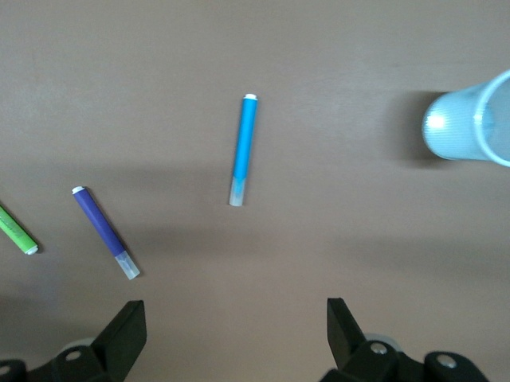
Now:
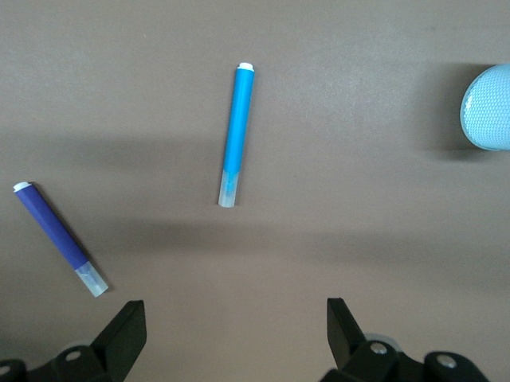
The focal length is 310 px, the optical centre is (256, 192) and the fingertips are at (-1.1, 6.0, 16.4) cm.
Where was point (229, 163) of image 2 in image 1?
[238, 171]
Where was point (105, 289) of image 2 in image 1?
[137, 274]
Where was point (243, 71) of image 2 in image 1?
[248, 100]
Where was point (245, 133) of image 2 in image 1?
[250, 147]
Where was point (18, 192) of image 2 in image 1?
[75, 194]
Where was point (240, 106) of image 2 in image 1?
[246, 126]
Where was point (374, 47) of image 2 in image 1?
[351, 80]
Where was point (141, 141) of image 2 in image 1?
[169, 154]
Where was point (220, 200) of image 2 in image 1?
[230, 201]
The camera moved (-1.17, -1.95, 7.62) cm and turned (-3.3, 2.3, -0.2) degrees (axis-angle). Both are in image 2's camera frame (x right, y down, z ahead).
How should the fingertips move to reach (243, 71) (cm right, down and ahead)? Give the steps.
Match in image 1: (248, 100)
Lens distortion: small
Corrected for the turn = (248, 100) rotated by (3.3, -2.3, 0.2) degrees = (236, 80)
Shift in y = 80 - 71 = 9 px, too small to triangulate
Depth by eye ~ 26.8 cm
Right of the camera ~ -1.2 cm
Down from the camera ~ -10.6 cm
Offset = (right, down, depth) - fingertips = (-1.2, -10.6, 26.8) - (-1.1, 6.0, 16.4) = (-0.1, -16.6, 10.4) cm
If I closed now, would that point be between the fingertips? no
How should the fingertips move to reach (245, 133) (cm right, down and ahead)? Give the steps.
Match in image 1: (250, 147)
Lens distortion: small
Corrected for the turn = (250, 147) rotated by (3.3, -2.3, 0.2) degrees = (238, 128)
Shift in x = 238 - 245 = -7 px, too small to triangulate
Depth by eye ~ 28.6 cm
Right of the camera = (x - centre x) * depth / focal length = (245 - 256) * 28.6 / 310 = -1.0 cm
Down from the camera = (y - centre y) * depth / focal length = (133 - 192) * 28.6 / 310 = -5.4 cm
Offset = (right, down, depth) - fingertips = (-1.0, -5.4, 28.6) - (-1.1, 6.0, 16.4) = (0.1, -11.4, 12.2) cm
If I closed now, would that point be between the fingertips? no
